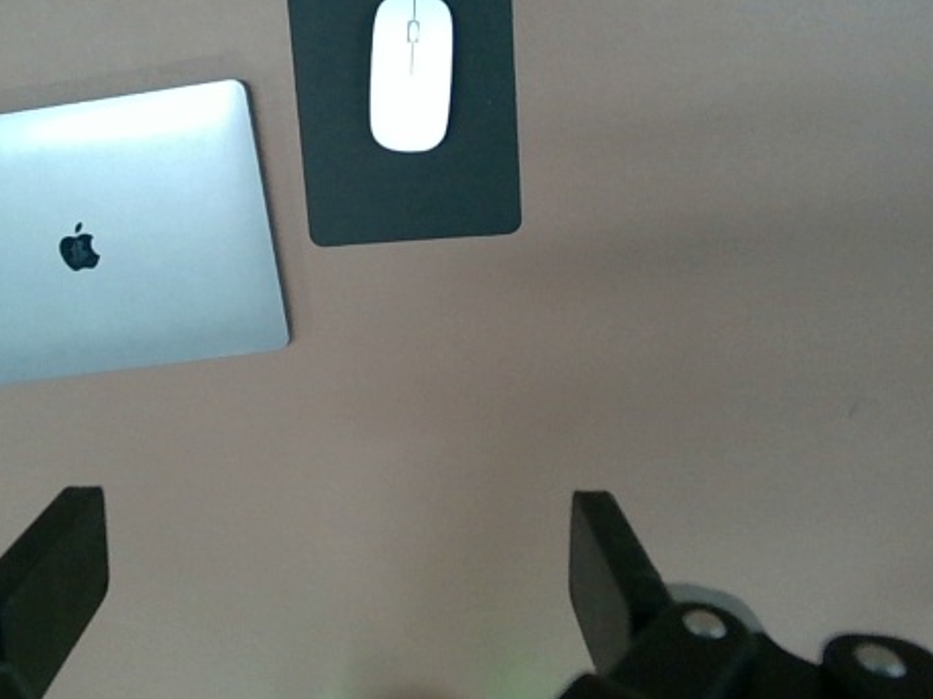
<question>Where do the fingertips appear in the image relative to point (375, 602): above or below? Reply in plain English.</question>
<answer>In the image, the fingertips are above point (375, 602).</answer>
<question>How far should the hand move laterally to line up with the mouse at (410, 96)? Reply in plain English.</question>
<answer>My estimate is 1 in right.</answer>
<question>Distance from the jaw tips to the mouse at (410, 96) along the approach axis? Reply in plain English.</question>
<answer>17 in forward.</answer>
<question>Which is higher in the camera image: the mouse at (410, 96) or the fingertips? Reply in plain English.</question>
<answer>In the camera image, the mouse at (410, 96) appears higher than the fingertips.</answer>
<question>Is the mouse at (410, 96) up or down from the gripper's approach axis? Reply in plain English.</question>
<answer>You'd move up.</answer>
